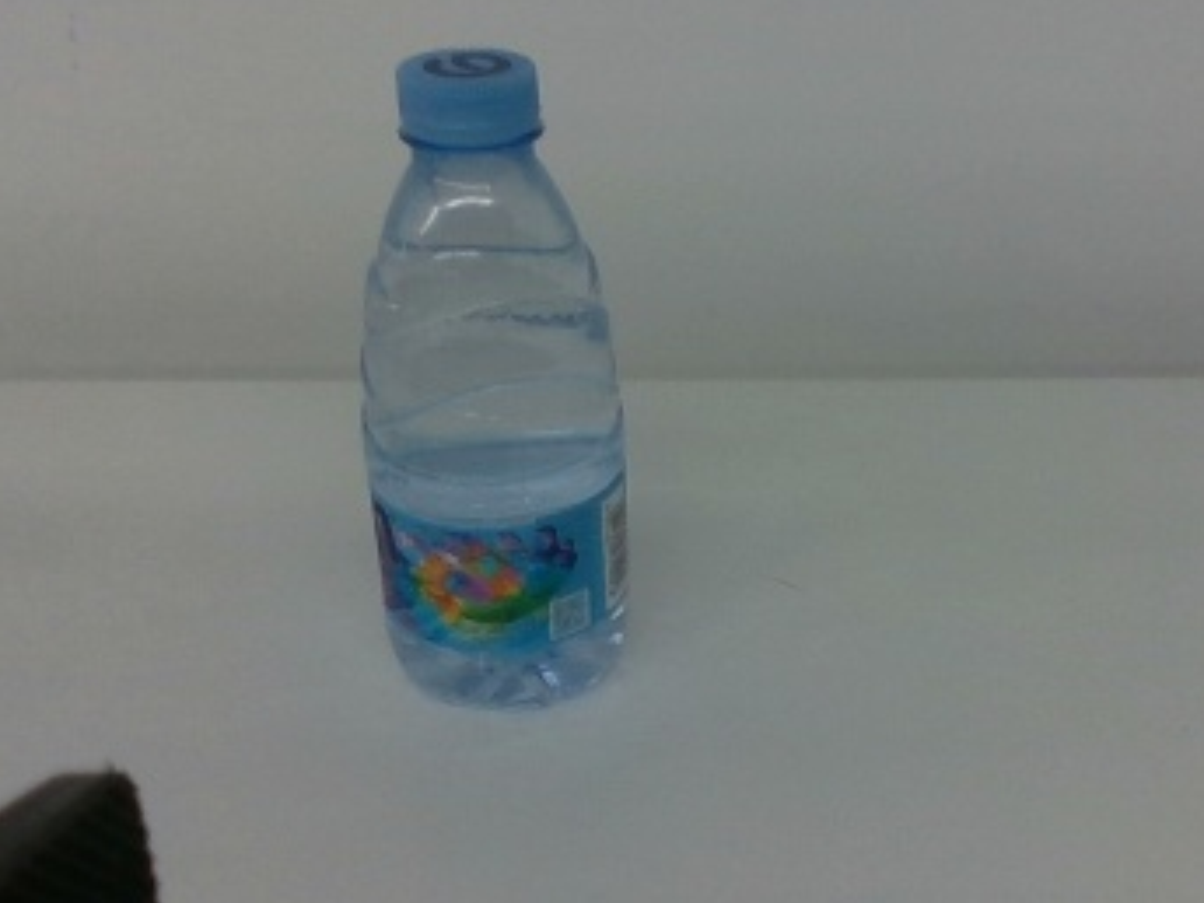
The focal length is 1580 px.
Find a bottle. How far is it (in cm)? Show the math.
Location: (488, 358)
Edges: (475, 49), (505, 710)
Size in pixels = √((505 − 475)² + (710 − 49)²) = 662 px
Actual size ≈ 16.2 cm
Distance = focal length × actual size / size in pixels = 1580 × 16.2 / 662 = 38.7 cm
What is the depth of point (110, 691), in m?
0.430
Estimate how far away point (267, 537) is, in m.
0.501
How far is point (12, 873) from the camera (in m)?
0.102
